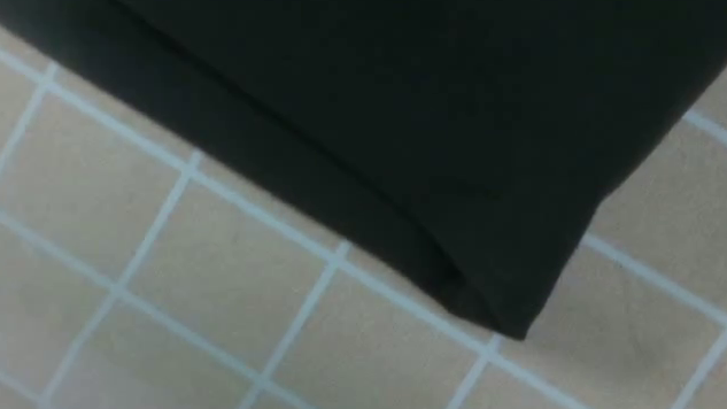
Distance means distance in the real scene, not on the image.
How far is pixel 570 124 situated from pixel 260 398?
111mm

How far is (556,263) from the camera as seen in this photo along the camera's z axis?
27.9 cm

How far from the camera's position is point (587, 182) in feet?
0.91

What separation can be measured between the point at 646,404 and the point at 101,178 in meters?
0.16

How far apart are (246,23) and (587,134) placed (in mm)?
95

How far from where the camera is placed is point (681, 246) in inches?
10.92

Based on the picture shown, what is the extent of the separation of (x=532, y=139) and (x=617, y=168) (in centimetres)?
2.3

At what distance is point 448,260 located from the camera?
0.28 m

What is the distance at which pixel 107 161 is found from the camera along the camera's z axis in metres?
0.29

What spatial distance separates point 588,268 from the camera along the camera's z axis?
11.00 inches

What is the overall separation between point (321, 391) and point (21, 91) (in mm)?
120

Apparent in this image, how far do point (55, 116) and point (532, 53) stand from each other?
0.13 metres

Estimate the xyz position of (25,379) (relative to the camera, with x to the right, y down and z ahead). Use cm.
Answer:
(-9.8, 5.1, 29.3)

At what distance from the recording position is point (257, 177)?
287mm

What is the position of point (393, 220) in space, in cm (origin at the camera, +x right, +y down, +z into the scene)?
(0.8, 0.4, 28.3)

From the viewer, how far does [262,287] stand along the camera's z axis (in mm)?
287

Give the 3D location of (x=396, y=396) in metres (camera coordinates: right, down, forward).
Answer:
(0.009, 0.053, 0.284)

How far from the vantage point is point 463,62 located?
0.28 meters
